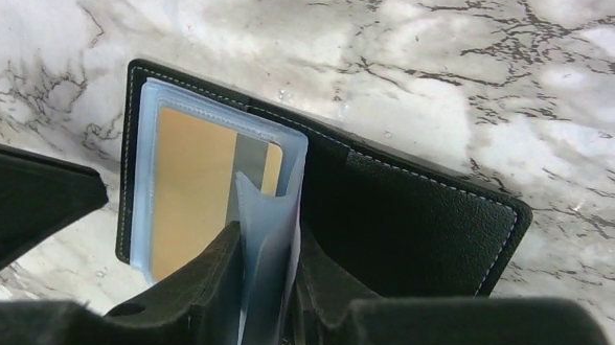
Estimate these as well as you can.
Q: Left or right: which way does the tan card near column 188, row 189 travel to reach the black cover near column 406, row 226 in this shot?
1) left
2) right
A: 2)
Q: i'm wondering: would 0.04 meters forward take the fingertips past the tan card near column 188, row 189?
1) Yes
2) No
A: 1)
